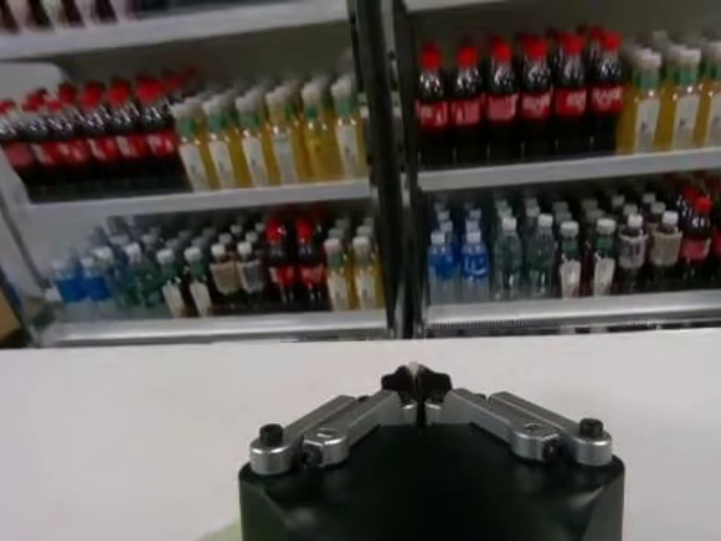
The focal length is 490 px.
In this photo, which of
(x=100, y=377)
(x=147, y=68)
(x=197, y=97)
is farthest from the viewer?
(x=147, y=68)

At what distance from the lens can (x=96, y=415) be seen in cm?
38.9

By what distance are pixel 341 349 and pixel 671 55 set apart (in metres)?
0.953

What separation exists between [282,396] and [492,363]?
0.531 ft

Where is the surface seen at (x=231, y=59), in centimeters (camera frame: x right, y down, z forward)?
(-33.8, -55.6, 132.1)

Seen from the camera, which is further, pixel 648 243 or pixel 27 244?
pixel 27 244

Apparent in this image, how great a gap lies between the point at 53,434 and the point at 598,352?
41.3 centimetres

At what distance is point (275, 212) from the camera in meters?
1.354

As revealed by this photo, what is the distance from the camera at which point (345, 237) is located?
48.09 inches

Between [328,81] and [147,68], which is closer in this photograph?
[328,81]

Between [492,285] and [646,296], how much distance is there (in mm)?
351

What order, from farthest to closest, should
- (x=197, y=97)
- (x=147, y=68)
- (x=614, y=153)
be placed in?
(x=147, y=68) > (x=197, y=97) > (x=614, y=153)

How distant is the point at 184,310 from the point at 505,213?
85.0cm

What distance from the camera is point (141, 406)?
38.9cm

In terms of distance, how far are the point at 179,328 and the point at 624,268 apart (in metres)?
1.087

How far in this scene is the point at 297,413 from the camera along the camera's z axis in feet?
1.162

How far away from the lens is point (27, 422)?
1.289ft

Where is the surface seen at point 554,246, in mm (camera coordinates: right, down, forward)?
(447, -56, 1086)

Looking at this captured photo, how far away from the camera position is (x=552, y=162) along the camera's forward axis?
3.256 ft

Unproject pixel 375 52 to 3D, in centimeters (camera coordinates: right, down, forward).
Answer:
(2.8, -39.6, 88.9)

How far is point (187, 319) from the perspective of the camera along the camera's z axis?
127.2 centimetres

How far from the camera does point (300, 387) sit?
38.0 centimetres
